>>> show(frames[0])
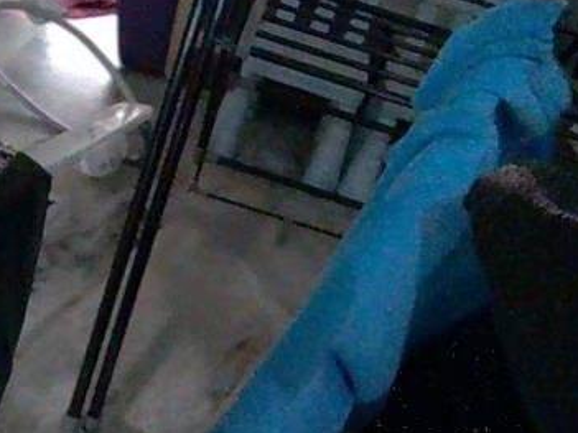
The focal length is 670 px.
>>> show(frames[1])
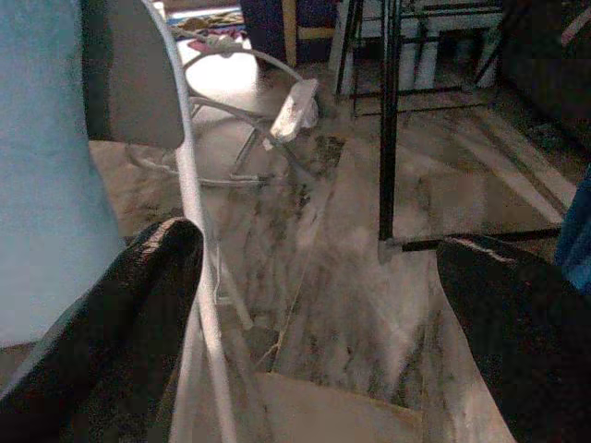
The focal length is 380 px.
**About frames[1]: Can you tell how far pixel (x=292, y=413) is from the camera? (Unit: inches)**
I'd estimate 28.5 inches.

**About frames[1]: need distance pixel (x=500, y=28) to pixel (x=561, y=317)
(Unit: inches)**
Around 63.4 inches, point to point.

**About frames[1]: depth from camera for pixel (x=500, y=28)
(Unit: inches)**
It's 52.8 inches away.

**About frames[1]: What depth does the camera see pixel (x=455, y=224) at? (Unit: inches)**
Its depth is about 40.7 inches.

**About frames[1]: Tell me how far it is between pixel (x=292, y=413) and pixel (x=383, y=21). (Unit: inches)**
Somewhere around 30.8 inches.

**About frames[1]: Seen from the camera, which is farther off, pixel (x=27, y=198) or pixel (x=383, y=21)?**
Probably pixel (x=383, y=21).

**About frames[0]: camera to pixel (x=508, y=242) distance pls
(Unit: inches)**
Its depth is about 3.7 inches.

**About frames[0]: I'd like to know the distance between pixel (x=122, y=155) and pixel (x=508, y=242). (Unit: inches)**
That's roughly 43.2 inches.

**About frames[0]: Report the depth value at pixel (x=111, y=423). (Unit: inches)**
Somewhere near 35.0 inches.

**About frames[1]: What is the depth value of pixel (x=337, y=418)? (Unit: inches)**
Roughly 28.2 inches from the viewpoint.

